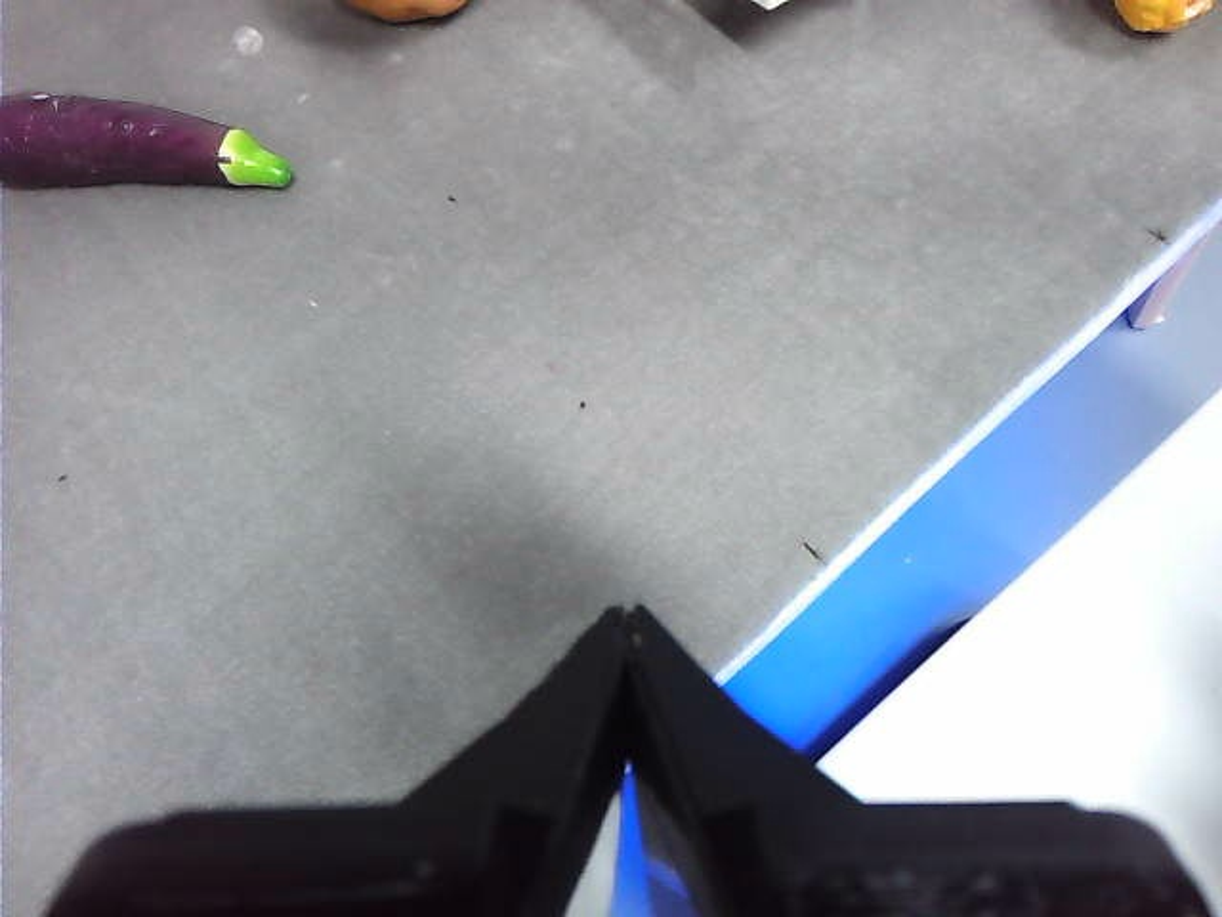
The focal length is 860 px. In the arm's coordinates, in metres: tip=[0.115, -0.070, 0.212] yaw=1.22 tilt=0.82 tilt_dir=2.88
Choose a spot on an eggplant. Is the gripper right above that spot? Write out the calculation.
Eggplant: pixel (62, 142)
Spot straight below the gripper: (689, 798)
Gap right in the image ≈ -0.288 m
Gap up in the image ≈ 0.294 m
Image right, in the arm's axes = (cos(yaw), sin(yaw)) = (cos(1.22), sin(1.22)) = (0.344, 0.939)
Image up, in the arm's axes = (-sin(yaw), cos(yaw)) = (-0.939, 0.344)
Move = gap right · image right + gap up · image up = -0.288 · (0.344, 0.939) + 0.294 · (-0.939, 0.344) = (-0.375, -0.169) m
Goal = tip + move = (0.115, -0.070) + (-0.375, -0.169) = (-0.260, -0.239) m
Length of the move = √((-0.375)² + (-0.169)²) = 0.411 m
Lined up (within 0.02 m)? 0.411 ≥ 0.02, so no
